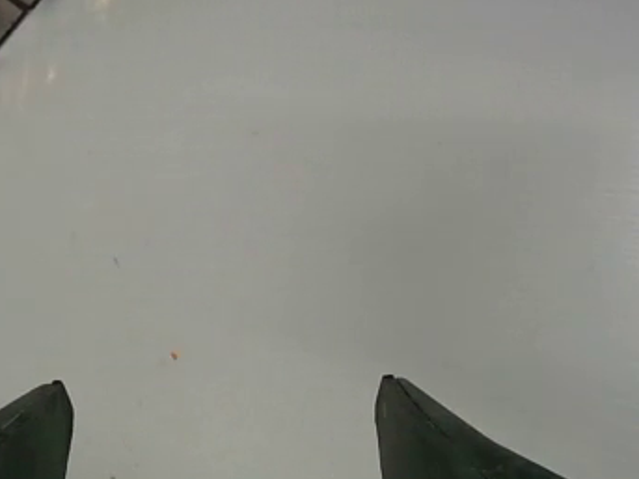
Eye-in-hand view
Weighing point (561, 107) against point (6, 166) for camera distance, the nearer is point (561, 107).
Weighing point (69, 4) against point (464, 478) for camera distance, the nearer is point (464, 478).
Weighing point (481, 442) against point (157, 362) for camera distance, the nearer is point (481, 442).
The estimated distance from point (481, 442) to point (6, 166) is 0.396 m.
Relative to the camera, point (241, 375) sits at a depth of 0.337 m.
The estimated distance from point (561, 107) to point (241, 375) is 0.178 m.
